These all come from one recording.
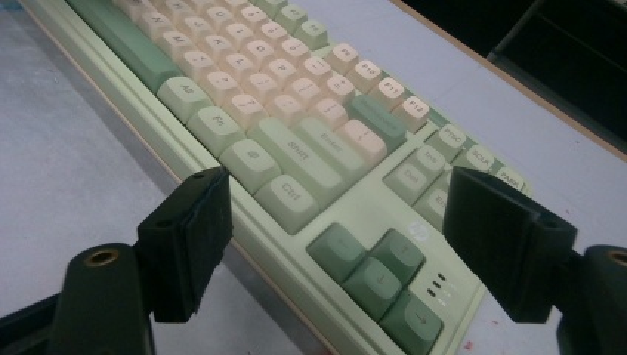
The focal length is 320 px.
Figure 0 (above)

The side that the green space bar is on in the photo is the left.
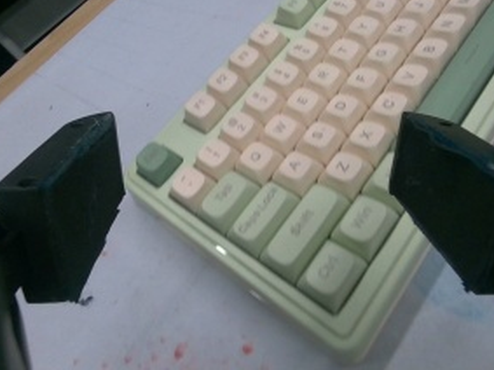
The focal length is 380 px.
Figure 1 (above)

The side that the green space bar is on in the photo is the right.
